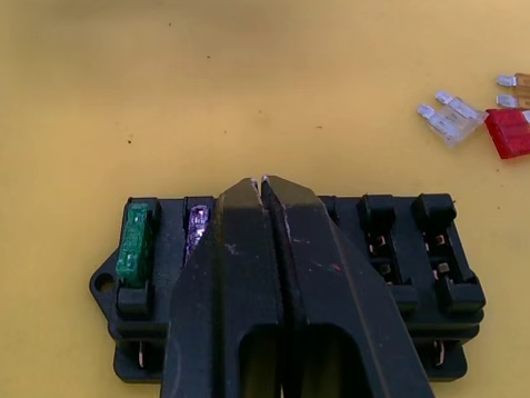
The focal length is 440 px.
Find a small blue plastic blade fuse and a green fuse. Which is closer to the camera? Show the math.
Small blue plastic blade fuse: at (458, 118), depth ~ 16.7 cm
Green fuse: at (137, 240), depth ~ 12.2 cm
Comparison: 12.2 < 16.7
Closer to the camera: green fuse
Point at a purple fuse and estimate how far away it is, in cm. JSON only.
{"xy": [198, 217], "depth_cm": 13.3}
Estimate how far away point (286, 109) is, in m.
0.170
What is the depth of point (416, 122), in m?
0.168
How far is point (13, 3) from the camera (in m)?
0.195
